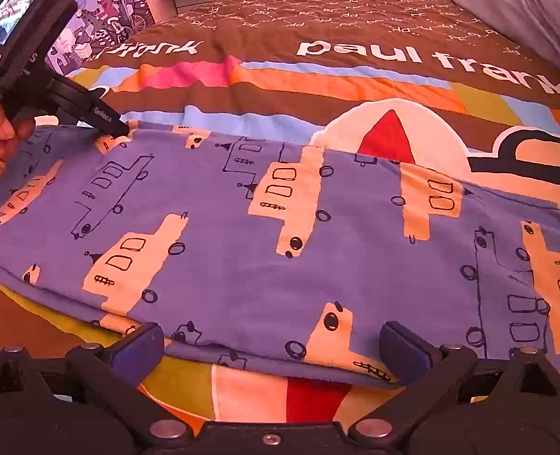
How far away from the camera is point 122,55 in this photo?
54.2 cm

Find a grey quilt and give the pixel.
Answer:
(549, 22)

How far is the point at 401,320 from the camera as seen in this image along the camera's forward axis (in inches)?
5.96

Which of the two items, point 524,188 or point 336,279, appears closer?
point 336,279

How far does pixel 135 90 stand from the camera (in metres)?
0.418

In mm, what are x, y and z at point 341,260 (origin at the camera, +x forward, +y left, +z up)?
(181, -32, -17)

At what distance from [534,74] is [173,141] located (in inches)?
18.96

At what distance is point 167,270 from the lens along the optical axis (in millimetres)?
181

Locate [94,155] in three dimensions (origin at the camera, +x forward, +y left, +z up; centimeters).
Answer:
(27.4, 16.2, 6.5)

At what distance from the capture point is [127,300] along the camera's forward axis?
163 millimetres

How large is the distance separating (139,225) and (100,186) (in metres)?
0.065

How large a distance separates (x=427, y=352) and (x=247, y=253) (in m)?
0.117

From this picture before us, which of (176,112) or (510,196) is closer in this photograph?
(510,196)

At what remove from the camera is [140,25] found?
1.083m

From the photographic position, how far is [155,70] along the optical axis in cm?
46.2

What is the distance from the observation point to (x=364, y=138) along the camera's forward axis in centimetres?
27.0

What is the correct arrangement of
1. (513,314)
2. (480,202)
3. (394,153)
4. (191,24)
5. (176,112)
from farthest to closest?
1. (191,24)
2. (176,112)
3. (394,153)
4. (480,202)
5. (513,314)

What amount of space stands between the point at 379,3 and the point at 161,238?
0.842m
